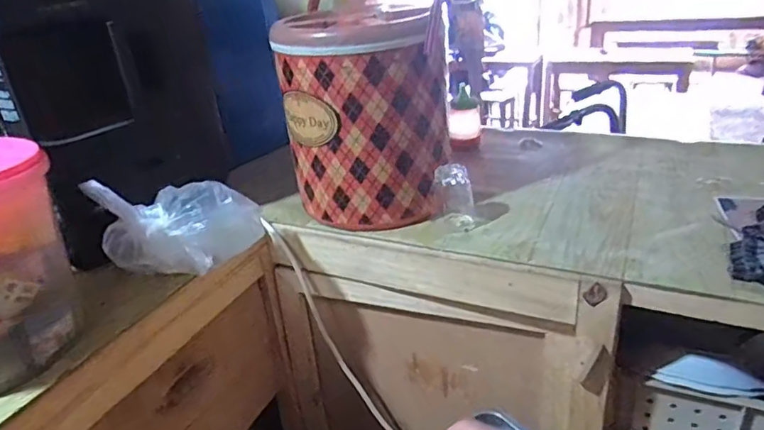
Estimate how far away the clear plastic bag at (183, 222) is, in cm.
78.8
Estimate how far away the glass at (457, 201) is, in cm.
86.5
